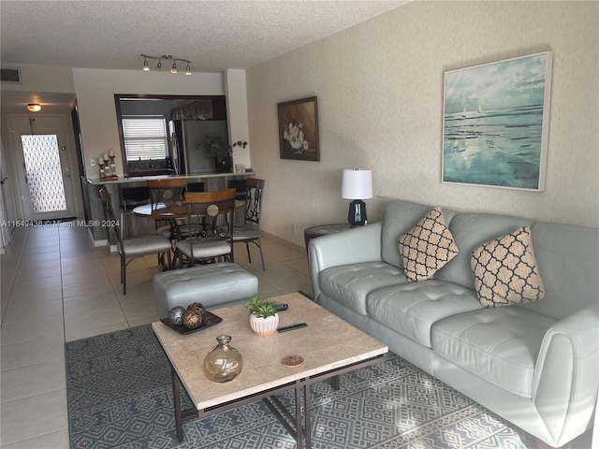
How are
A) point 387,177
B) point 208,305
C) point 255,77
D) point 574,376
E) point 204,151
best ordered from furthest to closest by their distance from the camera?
point 204,151 → point 255,77 → point 387,177 → point 208,305 → point 574,376

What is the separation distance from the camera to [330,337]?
6.89 feet

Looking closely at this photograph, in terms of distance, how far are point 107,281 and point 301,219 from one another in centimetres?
232

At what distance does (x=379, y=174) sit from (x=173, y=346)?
2.55 meters

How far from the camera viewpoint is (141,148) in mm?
9773

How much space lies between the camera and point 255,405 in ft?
7.60

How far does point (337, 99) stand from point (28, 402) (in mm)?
3593

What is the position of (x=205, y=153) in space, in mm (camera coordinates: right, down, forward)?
(-1599, -1201, 7336)

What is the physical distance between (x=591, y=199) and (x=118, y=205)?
5317 millimetres

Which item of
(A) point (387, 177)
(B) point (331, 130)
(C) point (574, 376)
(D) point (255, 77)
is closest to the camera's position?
(C) point (574, 376)

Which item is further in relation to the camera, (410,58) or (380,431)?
(410,58)

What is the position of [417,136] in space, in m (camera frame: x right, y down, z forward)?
(0.96, -0.72, 3.49)

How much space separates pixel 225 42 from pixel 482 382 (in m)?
4.11

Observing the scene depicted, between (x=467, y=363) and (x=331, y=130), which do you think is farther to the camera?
(x=331, y=130)

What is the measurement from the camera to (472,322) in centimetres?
218

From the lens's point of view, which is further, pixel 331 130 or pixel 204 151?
pixel 204 151

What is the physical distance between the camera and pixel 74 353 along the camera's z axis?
297 centimetres

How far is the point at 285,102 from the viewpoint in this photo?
536cm

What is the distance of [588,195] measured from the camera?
2414mm

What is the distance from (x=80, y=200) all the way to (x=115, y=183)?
410 cm

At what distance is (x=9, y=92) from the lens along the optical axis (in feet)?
19.0

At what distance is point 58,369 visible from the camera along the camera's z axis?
2760 millimetres

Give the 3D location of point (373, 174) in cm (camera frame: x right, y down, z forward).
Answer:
(69, -47, 402)
